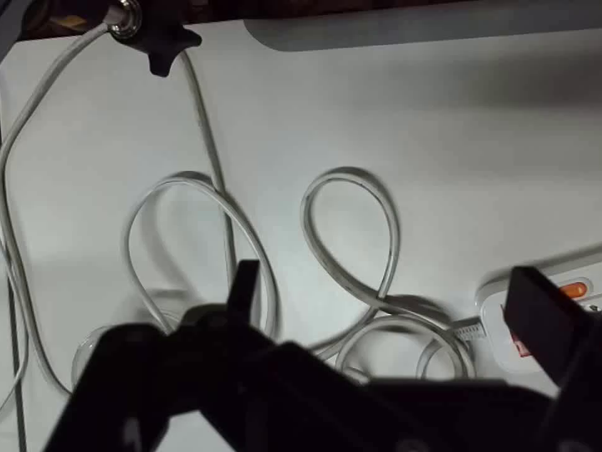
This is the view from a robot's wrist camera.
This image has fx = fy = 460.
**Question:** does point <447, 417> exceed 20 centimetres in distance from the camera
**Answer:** No

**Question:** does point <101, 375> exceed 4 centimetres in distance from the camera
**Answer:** Yes

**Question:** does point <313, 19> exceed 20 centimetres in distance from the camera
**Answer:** Yes

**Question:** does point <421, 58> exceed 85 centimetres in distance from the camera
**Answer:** No

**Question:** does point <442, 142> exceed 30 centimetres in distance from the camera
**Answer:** Yes

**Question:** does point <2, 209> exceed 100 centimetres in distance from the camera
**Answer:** No

